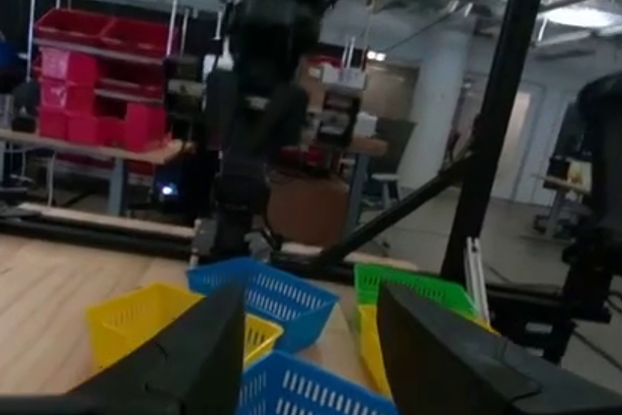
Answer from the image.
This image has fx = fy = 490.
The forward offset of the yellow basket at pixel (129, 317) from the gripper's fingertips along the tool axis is 33.9 centimeters.
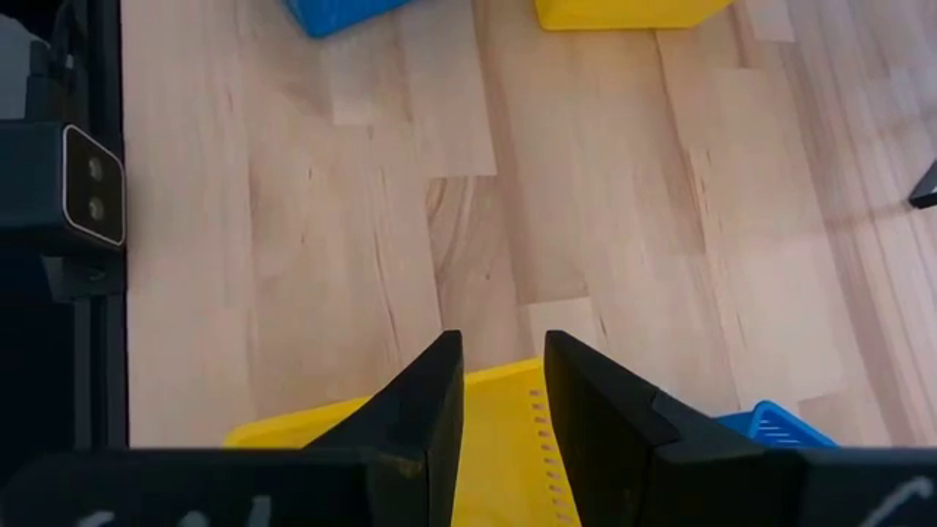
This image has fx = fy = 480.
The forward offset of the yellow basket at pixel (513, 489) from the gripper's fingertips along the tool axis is 9.4 centimeters.
